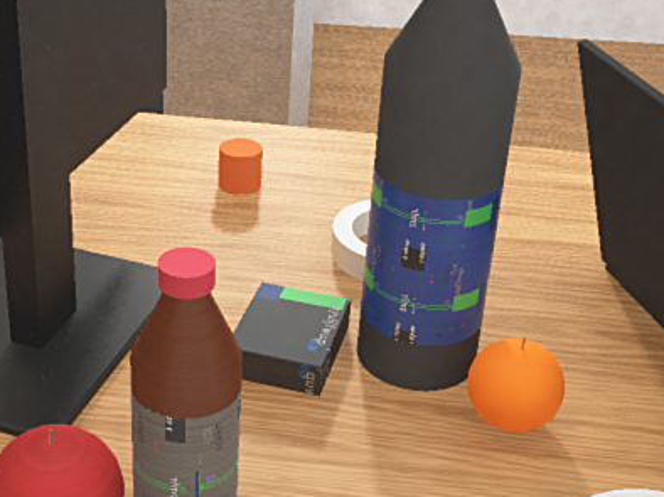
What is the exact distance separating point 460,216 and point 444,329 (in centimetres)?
8.9

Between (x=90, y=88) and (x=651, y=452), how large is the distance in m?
0.480

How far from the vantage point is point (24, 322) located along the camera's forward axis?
0.830 metres

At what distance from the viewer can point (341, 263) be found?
3.205ft

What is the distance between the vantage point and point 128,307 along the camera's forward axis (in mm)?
891

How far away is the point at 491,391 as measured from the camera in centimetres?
78.5

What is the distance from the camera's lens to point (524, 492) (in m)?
0.763

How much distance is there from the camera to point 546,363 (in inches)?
31.14

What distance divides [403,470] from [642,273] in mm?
280

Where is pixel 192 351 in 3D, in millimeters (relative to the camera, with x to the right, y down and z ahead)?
(-72, 53, 608)

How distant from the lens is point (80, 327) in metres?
0.864

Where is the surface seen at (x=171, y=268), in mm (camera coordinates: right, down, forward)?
(-82, 10, 598)

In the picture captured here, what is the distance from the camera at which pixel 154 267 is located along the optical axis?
943 millimetres

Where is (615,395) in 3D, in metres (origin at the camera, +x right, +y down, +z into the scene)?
(0.201, 0.104, 0.858)

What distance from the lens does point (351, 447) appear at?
2.585 ft
